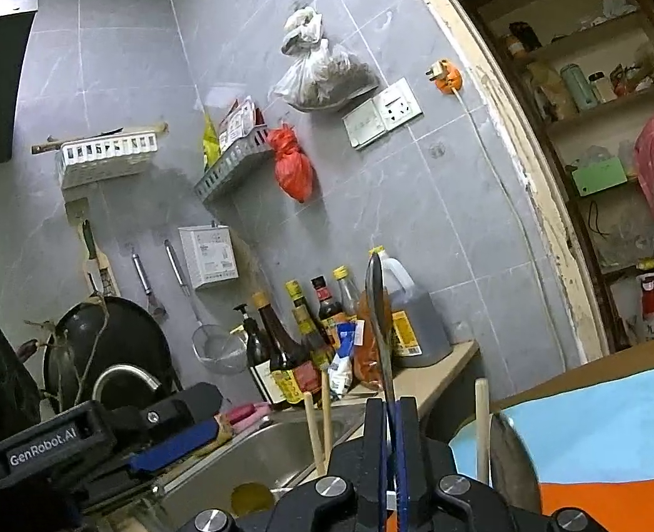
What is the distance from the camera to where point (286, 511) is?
6.7cm

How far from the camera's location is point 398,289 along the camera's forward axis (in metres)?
0.73

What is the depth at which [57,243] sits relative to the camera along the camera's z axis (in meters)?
0.73

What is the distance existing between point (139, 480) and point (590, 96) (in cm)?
204.6

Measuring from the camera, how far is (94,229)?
80.4 cm

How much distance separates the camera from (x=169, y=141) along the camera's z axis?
102.0 centimetres

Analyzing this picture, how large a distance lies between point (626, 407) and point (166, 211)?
102.7 cm

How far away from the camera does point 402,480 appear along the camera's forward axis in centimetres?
7.8

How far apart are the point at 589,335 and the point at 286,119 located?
2.737ft

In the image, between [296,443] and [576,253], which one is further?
[296,443]

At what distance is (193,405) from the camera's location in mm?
170

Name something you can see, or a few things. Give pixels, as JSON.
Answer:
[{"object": "metal spoon", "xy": [380, 322]}]

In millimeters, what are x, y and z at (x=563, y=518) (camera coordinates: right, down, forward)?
(46, 50, 53)

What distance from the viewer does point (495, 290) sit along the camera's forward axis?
0.68m

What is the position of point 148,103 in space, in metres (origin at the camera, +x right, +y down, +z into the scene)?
(-0.551, -0.498, 1.005)

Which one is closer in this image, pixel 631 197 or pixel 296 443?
pixel 296 443

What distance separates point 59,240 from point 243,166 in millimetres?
490

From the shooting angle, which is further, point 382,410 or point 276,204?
point 276,204
